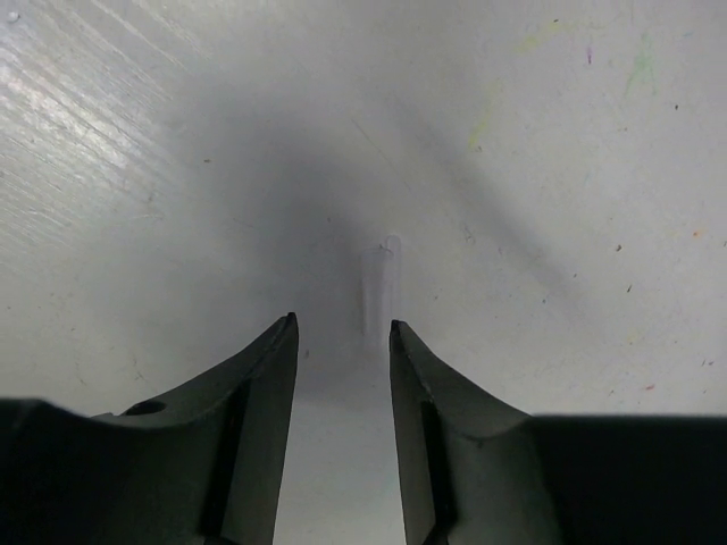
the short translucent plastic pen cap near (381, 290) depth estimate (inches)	7
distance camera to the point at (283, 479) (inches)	8
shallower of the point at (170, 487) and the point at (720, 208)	point at (170, 487)
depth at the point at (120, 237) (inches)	5
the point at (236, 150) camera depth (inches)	5
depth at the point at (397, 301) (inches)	7
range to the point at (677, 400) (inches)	10
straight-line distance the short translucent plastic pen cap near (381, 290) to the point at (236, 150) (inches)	3
